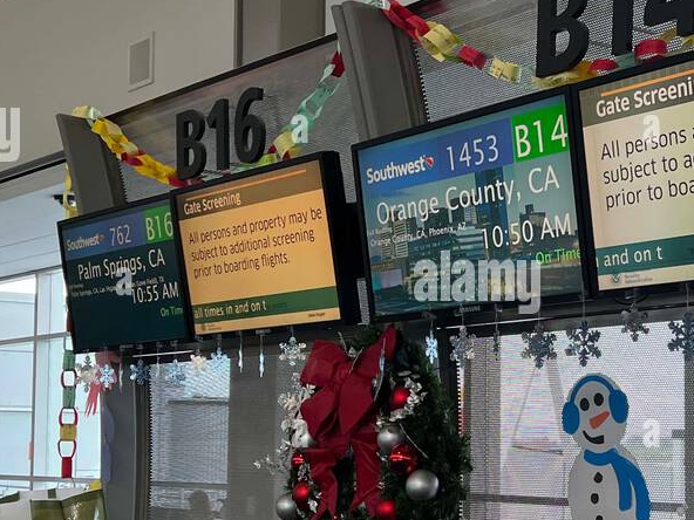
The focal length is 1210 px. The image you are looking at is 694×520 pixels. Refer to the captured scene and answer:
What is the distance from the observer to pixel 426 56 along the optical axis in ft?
12.9

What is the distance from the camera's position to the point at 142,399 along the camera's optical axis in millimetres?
5041

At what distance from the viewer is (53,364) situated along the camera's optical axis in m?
16.0

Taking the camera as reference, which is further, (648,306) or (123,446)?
(123,446)

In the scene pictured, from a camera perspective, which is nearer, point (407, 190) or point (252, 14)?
point (407, 190)

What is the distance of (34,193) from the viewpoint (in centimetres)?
880

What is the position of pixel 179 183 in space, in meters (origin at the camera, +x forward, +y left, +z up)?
(4.89, 0.65, 0.30)

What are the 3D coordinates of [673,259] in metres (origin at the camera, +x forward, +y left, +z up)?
(2.85, -0.78, 0.00)

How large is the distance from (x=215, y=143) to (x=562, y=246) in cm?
210

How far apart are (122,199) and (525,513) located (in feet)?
8.58

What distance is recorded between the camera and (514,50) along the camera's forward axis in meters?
3.67

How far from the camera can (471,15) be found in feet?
12.4

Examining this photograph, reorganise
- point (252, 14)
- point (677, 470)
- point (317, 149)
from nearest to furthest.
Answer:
1. point (677, 470)
2. point (317, 149)
3. point (252, 14)

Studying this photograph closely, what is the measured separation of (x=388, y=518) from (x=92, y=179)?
8.11 feet

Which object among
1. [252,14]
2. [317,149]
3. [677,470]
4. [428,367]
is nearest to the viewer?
[677,470]

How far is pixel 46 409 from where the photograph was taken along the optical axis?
16.1 metres

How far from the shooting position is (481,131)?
11.1 ft

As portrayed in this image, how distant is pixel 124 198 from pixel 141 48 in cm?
196

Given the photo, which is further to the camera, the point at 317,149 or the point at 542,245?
the point at 317,149

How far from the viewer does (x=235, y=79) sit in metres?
4.75

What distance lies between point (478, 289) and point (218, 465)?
1700 mm

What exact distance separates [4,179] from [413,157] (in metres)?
5.85

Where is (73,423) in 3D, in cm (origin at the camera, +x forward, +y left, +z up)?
(552, 121, -73)
